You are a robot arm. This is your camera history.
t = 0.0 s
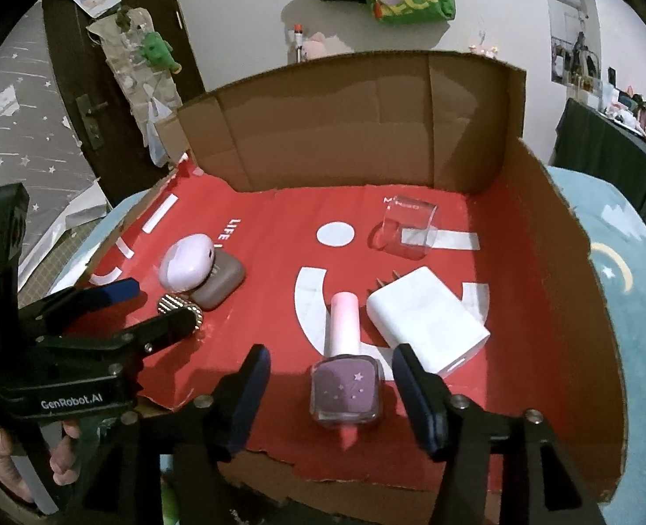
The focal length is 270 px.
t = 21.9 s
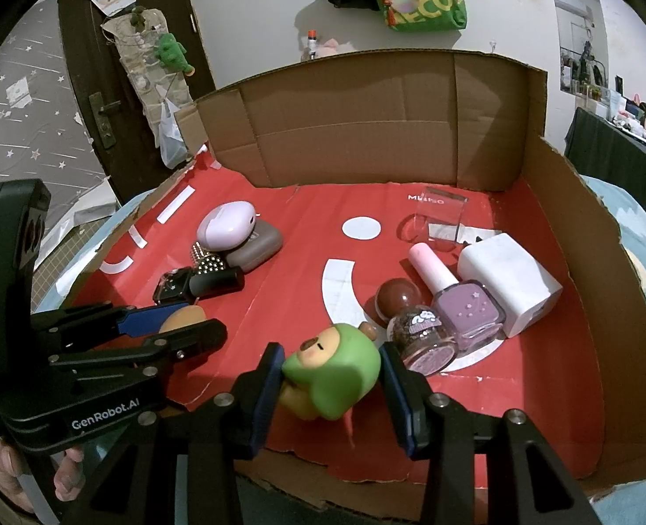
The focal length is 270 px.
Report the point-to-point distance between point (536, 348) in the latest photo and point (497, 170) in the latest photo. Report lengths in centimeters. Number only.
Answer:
18
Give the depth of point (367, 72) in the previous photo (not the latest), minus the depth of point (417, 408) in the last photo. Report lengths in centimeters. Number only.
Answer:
12
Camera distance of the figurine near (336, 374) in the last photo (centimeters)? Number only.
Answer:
9
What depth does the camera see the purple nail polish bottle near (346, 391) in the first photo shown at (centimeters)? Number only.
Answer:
12
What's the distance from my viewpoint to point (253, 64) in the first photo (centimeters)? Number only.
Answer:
105
